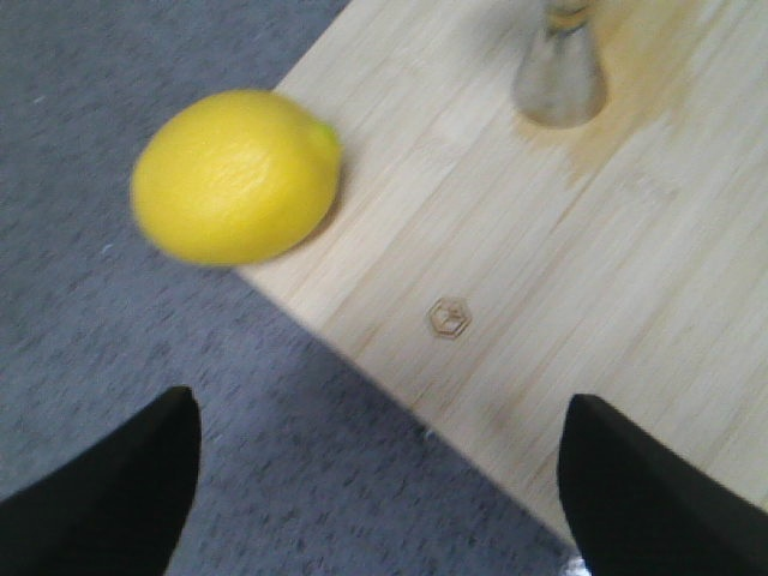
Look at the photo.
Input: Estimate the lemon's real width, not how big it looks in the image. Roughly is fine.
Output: 3 inches
